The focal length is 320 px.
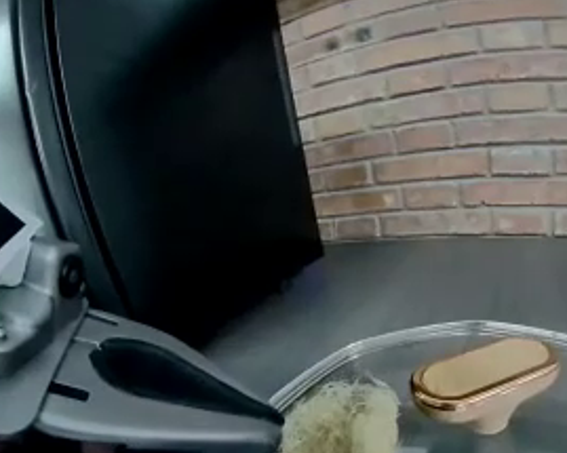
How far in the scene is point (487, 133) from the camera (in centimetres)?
55.0

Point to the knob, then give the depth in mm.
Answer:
[483,382], 99 mm

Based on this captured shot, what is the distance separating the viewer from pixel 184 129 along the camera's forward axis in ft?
1.27

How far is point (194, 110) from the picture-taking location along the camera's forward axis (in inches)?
15.81

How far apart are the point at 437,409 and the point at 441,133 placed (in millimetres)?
622

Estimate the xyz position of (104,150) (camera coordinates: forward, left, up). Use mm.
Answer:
(316, 172, 79)

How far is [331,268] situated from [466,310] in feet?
0.97

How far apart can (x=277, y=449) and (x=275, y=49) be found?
544 mm

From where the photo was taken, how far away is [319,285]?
49.5 cm

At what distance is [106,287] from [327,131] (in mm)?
589

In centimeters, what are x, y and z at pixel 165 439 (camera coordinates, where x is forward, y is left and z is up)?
(9.3, 4.5, -6.8)

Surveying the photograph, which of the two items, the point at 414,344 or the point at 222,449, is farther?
the point at 414,344

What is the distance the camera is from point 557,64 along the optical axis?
452 millimetres

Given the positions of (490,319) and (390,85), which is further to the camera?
(390,85)

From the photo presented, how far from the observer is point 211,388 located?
14.2cm

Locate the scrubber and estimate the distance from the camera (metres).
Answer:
(336,449), 0.094 metres

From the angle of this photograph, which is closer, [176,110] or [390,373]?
[390,373]

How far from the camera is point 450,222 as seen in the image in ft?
2.04

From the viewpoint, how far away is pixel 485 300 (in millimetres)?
310
